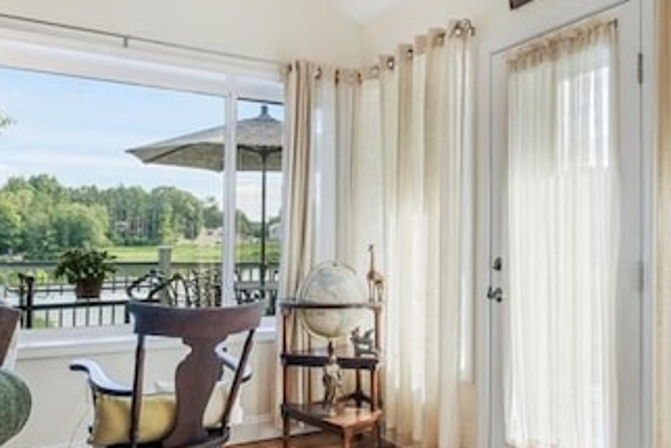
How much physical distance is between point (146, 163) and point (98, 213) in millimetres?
401

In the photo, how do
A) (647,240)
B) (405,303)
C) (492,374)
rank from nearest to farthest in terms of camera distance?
1. (647,240)
2. (492,374)
3. (405,303)

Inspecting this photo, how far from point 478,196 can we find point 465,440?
48.7 inches

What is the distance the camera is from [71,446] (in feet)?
11.2

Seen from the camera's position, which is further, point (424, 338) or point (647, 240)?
point (424, 338)

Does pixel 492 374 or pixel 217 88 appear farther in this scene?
pixel 217 88

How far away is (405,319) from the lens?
11.5 feet

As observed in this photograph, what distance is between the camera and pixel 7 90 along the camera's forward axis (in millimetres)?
3558

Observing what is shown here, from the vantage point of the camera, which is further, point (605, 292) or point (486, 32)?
point (486, 32)

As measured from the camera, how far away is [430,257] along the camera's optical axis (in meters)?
3.31

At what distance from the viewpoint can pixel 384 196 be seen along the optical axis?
12.3ft

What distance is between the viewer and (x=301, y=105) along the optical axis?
3.89 metres

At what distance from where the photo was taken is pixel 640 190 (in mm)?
2230

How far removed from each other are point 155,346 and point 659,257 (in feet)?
8.92

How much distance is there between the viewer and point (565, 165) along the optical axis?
2.55m

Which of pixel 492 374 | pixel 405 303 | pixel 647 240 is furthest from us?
pixel 405 303

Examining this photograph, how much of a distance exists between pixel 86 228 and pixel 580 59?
2.75m

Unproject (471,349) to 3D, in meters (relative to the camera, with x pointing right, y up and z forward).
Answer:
(0.70, -0.63, 3.13)

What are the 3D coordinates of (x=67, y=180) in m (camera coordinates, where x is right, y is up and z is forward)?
(-1.46, 0.24, 3.67)

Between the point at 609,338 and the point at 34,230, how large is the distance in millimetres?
2976

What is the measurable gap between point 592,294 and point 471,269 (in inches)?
30.8

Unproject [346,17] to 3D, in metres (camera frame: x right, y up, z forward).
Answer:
(0.09, 1.33, 4.18)

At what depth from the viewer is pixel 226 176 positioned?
4.03 meters
